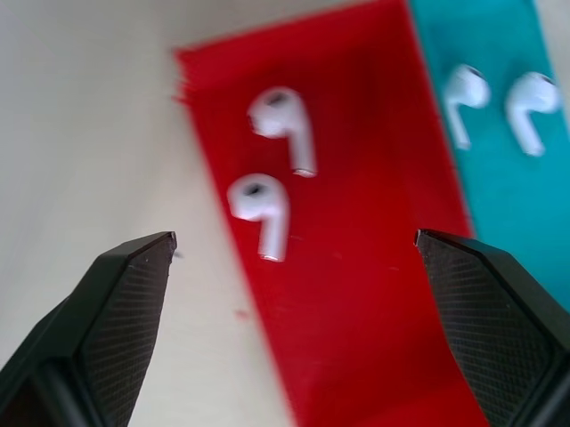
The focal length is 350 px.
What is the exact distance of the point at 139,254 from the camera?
7.8cm

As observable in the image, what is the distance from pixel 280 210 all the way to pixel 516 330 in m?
0.122

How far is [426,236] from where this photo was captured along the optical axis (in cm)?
9.7

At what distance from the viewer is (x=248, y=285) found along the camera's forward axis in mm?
174

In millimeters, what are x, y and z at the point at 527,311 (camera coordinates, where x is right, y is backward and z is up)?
(43, -60, -17)

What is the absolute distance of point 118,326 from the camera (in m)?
0.067

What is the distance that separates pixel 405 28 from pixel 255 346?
0.170 m

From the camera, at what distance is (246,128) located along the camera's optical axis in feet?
0.597

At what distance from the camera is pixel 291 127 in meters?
0.175

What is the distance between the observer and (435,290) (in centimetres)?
9.3

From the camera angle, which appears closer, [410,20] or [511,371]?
[511,371]

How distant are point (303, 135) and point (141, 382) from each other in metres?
0.132

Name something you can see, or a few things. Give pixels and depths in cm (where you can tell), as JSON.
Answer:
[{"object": "red tray", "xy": [356, 294]}, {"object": "earbuds", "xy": [262, 209], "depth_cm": 16.8}]

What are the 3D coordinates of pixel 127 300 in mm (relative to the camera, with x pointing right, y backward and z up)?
(-30, -70, -17)

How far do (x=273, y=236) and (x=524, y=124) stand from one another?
0.149 meters

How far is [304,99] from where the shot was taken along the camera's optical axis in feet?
0.606

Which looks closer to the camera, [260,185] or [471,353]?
[471,353]

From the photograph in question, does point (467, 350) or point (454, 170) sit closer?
point (467, 350)
